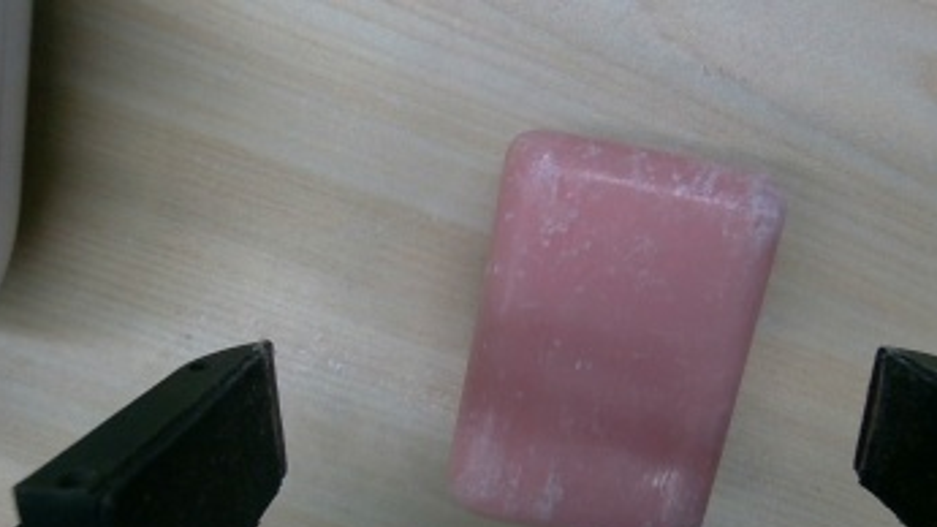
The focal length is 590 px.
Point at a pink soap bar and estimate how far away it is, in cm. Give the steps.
Position in the image: (615, 354)
Edge pixels: (477, 315), (744, 365)
Size in the image = √((744 − 477)² + (365 − 315)²) = 272 px
Physical size ≈ 5.1 cm
Depth = focal length × physical size ÷ size in the image = 590 × 5.1 ÷ 272 = 11.1 cm
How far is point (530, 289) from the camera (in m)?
0.107
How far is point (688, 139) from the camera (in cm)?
13.1
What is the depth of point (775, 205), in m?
0.105
